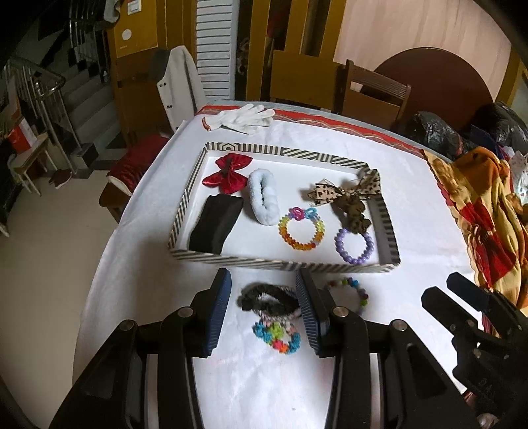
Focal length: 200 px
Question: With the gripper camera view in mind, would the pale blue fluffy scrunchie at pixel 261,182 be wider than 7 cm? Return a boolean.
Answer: False

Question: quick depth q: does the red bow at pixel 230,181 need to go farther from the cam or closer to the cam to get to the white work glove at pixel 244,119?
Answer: Farther.

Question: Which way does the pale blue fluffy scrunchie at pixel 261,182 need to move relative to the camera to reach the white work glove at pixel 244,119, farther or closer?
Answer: Farther.

